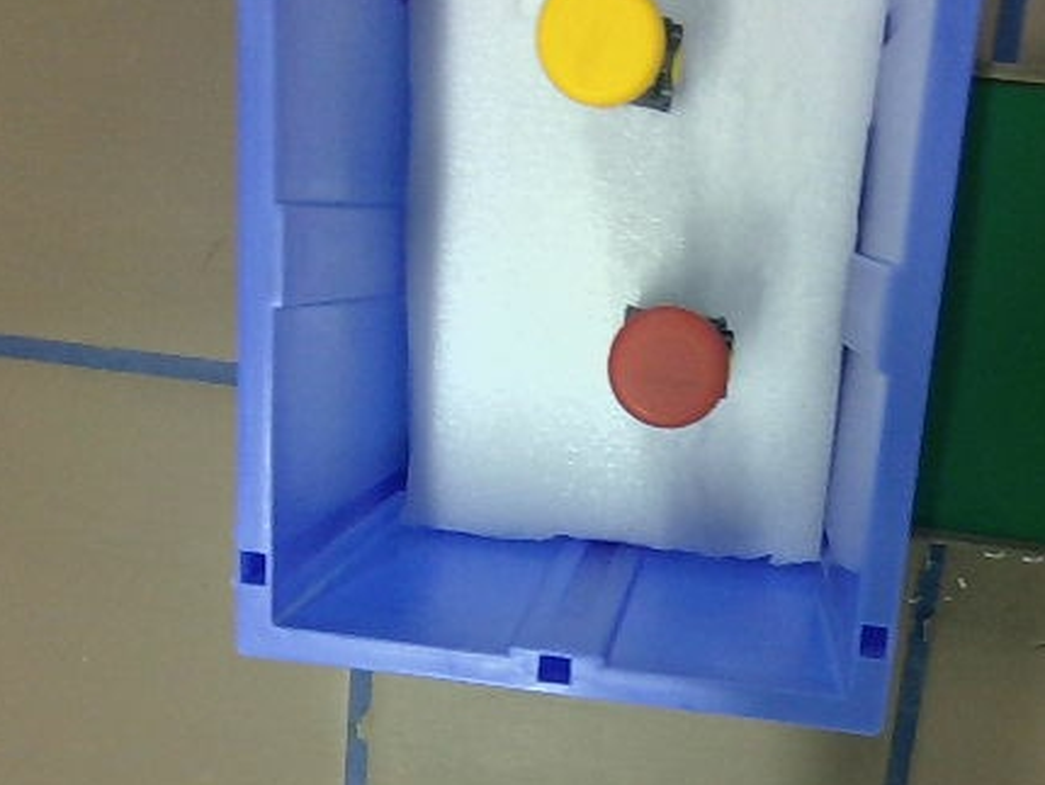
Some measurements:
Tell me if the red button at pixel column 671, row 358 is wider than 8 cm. no
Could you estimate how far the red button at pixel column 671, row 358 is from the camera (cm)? about 34.4 cm
